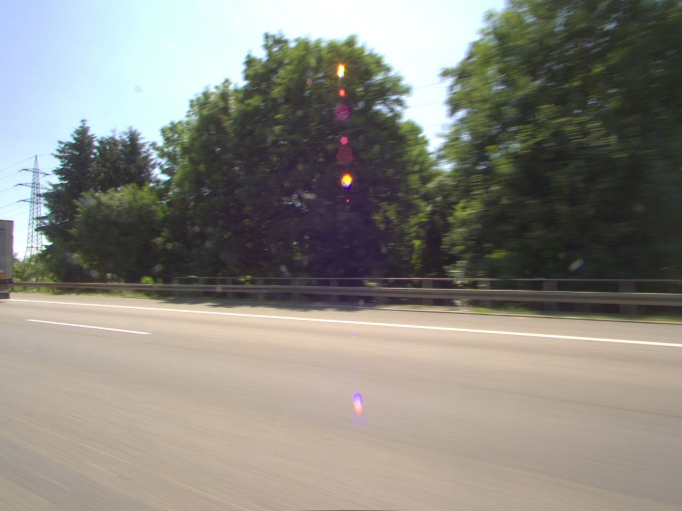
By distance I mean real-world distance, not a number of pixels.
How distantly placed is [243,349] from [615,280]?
12.6 m

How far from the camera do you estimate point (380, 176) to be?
27.4m

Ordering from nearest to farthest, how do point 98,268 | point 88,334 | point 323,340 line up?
point 323,340 → point 88,334 → point 98,268

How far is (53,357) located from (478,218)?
13.7 m

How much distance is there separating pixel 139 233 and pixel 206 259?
7.13 meters

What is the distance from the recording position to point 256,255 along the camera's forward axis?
28.5 metres

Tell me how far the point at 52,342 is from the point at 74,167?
34.3 metres

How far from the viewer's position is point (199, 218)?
98.0 feet

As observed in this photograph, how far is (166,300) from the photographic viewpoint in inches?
822

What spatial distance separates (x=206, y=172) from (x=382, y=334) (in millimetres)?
20819

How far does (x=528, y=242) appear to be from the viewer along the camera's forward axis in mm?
14459

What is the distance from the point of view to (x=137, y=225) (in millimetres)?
29023

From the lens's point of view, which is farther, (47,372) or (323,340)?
(323,340)

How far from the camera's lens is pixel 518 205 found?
15.3m

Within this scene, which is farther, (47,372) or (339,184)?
(339,184)

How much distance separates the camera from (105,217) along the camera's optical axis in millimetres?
29571

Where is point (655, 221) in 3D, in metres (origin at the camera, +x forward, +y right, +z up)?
(13.48, 10.24, 1.06)

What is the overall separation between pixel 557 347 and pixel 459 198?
11772 millimetres

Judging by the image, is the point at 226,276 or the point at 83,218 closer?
the point at 226,276

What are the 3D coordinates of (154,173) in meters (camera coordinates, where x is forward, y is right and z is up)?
(43.19, -19.09, 8.08)

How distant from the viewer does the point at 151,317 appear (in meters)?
13.7

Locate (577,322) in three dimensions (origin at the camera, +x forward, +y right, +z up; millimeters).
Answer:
(11425, 6529, -1795)

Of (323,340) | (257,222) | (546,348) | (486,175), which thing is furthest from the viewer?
(257,222)
